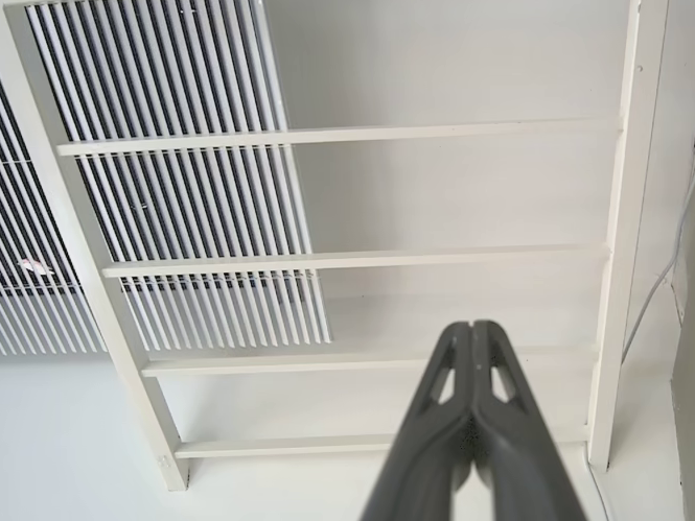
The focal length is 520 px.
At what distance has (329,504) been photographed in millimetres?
1041

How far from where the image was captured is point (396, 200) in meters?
1.053

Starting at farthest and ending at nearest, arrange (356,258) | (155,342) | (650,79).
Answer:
(155,342), (356,258), (650,79)

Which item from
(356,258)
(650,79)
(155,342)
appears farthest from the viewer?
(155,342)

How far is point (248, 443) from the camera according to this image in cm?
108.4

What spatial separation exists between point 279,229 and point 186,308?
0.267 metres

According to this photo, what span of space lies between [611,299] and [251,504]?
826 mm

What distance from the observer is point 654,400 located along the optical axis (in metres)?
0.936

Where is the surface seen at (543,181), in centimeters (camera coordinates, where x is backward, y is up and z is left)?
(-97.4, 16.0, -38.8)

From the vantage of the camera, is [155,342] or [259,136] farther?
[155,342]

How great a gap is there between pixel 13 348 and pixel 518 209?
3.894 ft

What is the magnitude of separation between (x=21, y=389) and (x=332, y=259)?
89.7cm

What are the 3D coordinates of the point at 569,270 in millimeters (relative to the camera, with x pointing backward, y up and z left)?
(-1023, -20, -468)

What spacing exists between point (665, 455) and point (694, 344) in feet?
0.820

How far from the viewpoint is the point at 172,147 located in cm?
86.6

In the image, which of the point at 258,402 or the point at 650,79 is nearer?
the point at 650,79

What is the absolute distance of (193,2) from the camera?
2.621 feet

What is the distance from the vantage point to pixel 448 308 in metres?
1.094

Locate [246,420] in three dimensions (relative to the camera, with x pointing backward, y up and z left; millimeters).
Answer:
(-1107, -334, 205)

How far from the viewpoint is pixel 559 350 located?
853 millimetres

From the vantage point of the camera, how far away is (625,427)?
3.054ft

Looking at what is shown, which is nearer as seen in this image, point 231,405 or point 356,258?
point 356,258

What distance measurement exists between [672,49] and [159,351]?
3.630 ft
